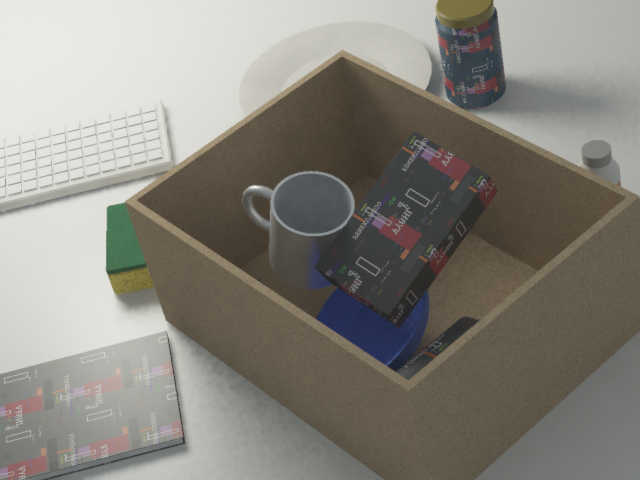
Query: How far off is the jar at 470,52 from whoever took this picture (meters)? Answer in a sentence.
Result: Its depth is about 1.76m.
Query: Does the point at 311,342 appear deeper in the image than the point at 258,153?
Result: No
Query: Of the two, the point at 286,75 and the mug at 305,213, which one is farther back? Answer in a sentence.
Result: The point at 286,75 sits farther back.
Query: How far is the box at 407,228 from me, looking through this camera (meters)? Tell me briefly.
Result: Looks like 1.47m.
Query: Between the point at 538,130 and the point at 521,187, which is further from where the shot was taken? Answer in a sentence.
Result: My answer is the point at 538,130.
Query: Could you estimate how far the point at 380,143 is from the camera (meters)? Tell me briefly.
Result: Approximately 1.70m.
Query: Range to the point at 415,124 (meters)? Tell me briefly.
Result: 1.62m.
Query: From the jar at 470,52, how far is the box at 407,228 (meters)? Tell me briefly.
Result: Around 0.36m.
